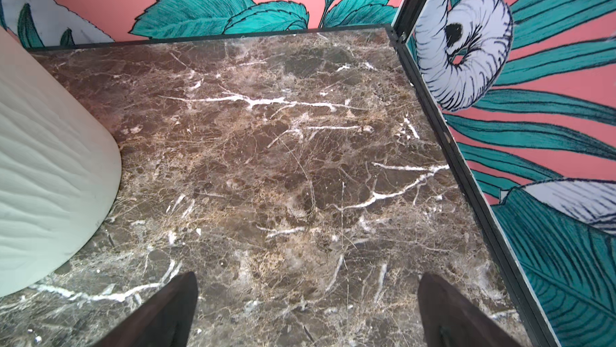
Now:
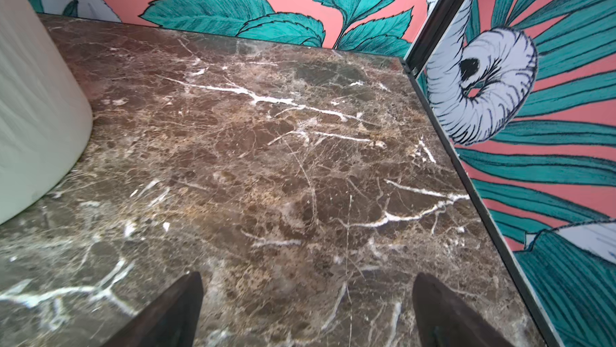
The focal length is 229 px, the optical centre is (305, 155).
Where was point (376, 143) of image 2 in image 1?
[364, 128]
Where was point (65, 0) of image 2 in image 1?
[60, 31]
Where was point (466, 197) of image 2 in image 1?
[446, 167]
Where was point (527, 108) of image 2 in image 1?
[503, 77]
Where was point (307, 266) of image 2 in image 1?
[311, 246]
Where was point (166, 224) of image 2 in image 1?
[198, 229]
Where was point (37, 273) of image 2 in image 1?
[117, 279]
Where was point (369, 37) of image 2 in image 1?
[353, 9]
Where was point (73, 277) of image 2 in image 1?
[142, 278]
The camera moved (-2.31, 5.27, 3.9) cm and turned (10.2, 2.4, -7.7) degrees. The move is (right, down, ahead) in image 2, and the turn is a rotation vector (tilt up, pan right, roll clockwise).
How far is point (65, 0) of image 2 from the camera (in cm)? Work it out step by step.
Match in image 1: (60, 31)
Lens distortion: small, but non-square pixels can throw off triangulation
Depth by eye ≈ 38.1 cm
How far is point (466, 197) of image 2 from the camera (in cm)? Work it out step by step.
Match in image 1: (446, 167)
Lens distortion: small
Corrected for the turn = (446, 167) rotated by (-10.2, -2.4, 7.7) degrees = (432, 226)
Parallax in x = 432 − 466 = -34 px
Pixels from centre = 432 − 305 = 127 px
Depth = (focal length × move right − pixels from centre × move ahead) / parallax = (229 × (-2.31) − 127 × 3.9) / (-34) = (-528.99 − 495.3) / (-34) = -1024.29 / (-34) = 30.1 cm
